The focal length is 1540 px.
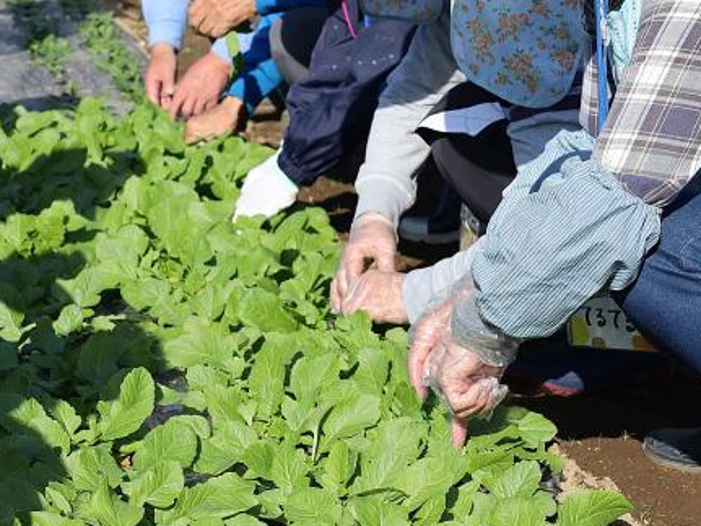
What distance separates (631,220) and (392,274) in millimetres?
773

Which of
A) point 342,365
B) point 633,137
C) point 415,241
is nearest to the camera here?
point 633,137

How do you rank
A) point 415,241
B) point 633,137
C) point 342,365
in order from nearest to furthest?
point 633,137, point 342,365, point 415,241

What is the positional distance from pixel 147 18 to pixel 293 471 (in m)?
2.57

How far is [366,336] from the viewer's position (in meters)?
2.86

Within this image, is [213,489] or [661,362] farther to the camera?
[661,362]

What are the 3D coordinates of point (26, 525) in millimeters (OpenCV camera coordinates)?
(-473, 382, 2258)

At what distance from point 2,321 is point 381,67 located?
106 cm

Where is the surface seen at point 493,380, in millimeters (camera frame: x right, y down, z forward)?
(215, 176, 2360)

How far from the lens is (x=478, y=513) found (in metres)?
2.31

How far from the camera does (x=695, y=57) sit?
216 cm

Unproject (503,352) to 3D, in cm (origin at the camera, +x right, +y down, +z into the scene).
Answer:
(22, 13, 230)

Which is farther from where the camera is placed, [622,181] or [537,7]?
[537,7]

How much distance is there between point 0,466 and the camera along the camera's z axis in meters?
2.36

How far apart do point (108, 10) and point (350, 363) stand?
13.1 ft

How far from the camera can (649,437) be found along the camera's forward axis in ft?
9.07

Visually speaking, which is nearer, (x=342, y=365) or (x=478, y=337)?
(x=478, y=337)

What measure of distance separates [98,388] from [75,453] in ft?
0.92

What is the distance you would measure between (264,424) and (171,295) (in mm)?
618

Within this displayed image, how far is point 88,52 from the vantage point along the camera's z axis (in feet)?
18.7

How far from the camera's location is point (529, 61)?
2.89 meters

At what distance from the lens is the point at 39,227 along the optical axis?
3.38 meters

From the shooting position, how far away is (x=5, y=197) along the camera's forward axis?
373 cm
